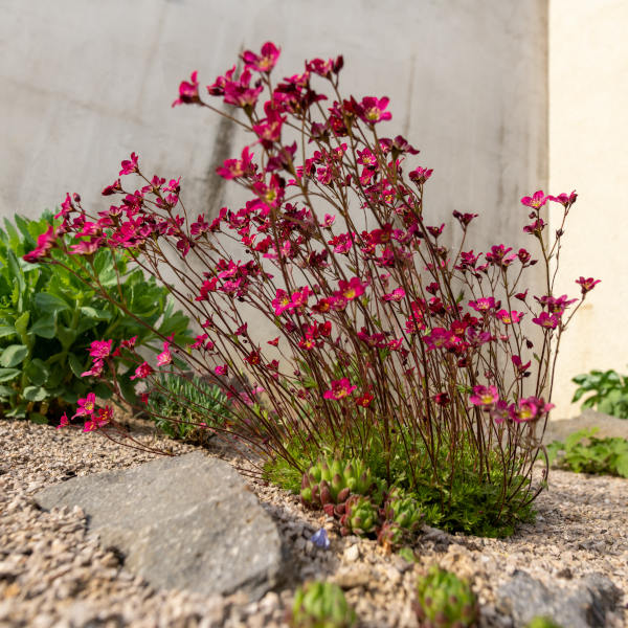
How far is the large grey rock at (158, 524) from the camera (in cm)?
42.7
